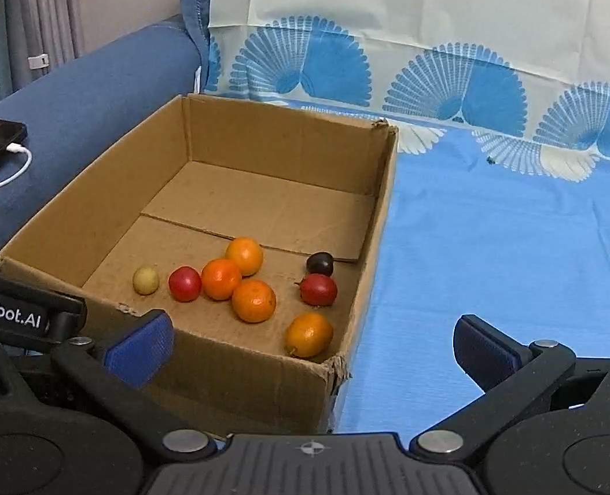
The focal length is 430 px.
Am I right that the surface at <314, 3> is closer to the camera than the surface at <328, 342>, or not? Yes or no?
no
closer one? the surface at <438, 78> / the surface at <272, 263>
the surface at <272, 263>
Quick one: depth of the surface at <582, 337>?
about 404 millimetres
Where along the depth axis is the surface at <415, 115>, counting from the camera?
about 757 millimetres
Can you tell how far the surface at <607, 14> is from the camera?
about 583 millimetres
